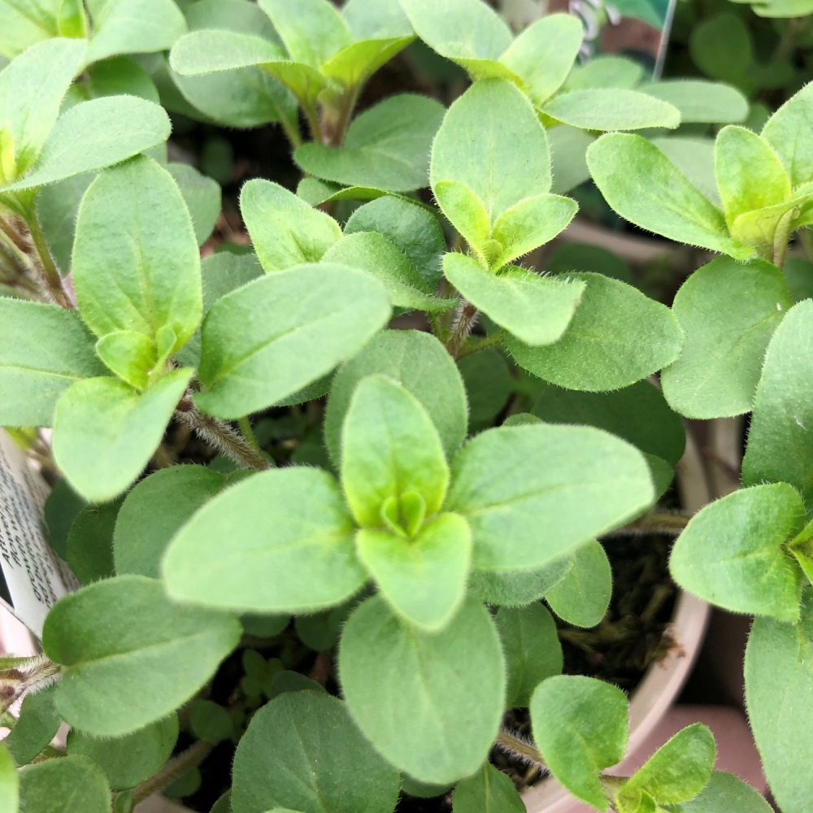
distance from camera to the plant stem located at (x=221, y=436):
171 mm
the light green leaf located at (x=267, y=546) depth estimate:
134 mm
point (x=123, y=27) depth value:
197 mm
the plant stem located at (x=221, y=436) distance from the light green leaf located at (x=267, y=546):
41 mm
